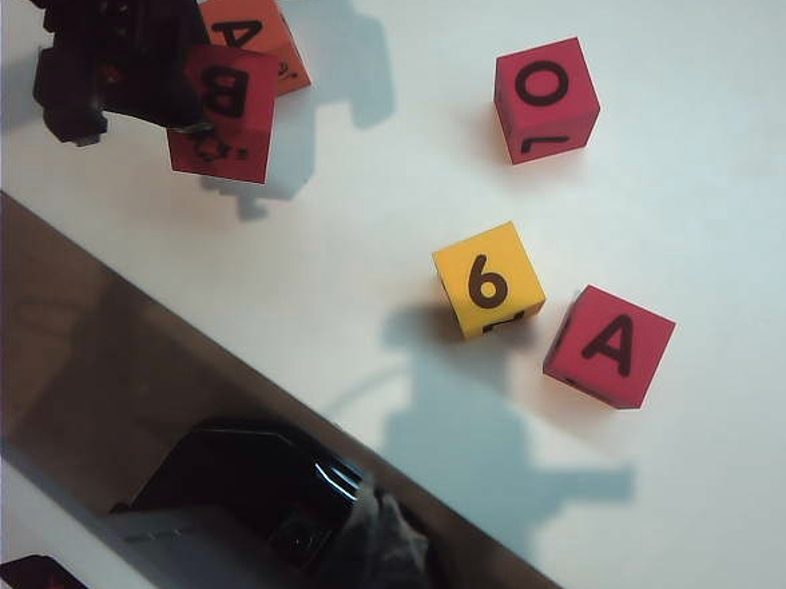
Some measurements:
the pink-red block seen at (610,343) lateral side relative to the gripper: right
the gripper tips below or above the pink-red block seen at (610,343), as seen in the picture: below
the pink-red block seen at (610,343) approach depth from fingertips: 20.2 centimetres
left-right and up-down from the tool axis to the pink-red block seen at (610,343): 9.9 centimetres to the right / 11.9 centimetres down
